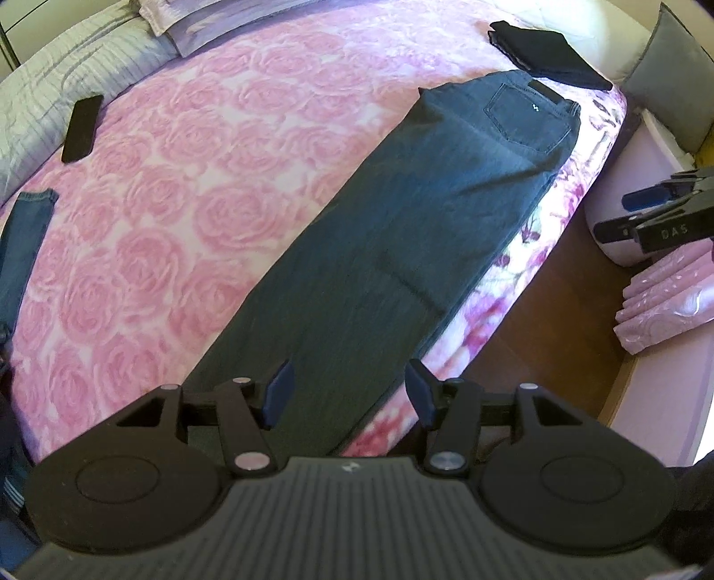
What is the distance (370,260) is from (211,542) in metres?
0.331

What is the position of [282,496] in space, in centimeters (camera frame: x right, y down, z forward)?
(-1.4, 3.7, 5.3)

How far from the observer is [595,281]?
39.21 inches

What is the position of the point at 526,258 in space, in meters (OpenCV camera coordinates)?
(0.213, -0.048, 0.387)

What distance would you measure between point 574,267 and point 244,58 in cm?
116.8

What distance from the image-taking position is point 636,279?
0.862 meters

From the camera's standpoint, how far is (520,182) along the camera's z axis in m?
0.408

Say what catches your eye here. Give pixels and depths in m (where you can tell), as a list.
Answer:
- pink rose bedspread (179, 201): 0.376 m
- black phone-like slab (83, 127)
- grey cushion (670, 76)
- folded black garment (549, 56): 0.562 m

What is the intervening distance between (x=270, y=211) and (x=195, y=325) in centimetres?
15.8

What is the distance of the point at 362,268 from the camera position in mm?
355

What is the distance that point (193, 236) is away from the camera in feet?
1.179

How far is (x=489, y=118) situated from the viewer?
1.474 feet

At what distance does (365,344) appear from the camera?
1.069 feet

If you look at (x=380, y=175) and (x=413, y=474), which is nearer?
(x=413, y=474)

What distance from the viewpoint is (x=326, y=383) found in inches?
12.18
